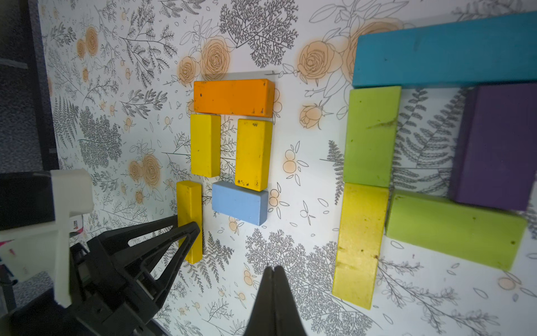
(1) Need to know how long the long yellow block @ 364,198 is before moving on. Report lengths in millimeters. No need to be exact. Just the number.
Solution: 87
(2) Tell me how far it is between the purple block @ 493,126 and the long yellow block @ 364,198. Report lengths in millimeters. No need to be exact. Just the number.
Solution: 74
